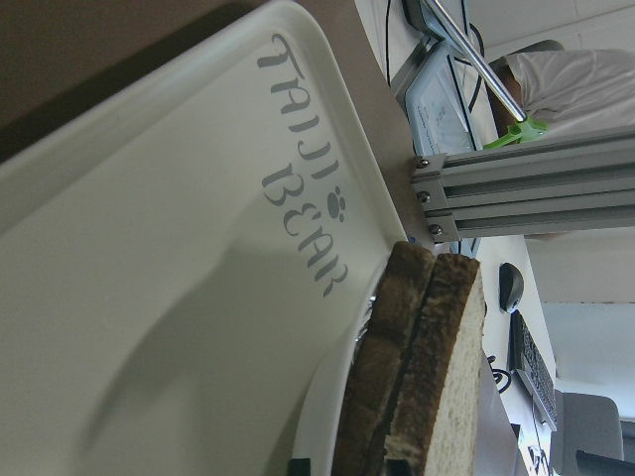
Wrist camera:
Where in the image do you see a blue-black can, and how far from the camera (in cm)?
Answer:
not visible
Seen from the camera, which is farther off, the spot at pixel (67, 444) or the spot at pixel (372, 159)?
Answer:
spot at pixel (372, 159)
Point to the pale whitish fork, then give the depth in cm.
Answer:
not in frame
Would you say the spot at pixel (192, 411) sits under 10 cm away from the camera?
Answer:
no
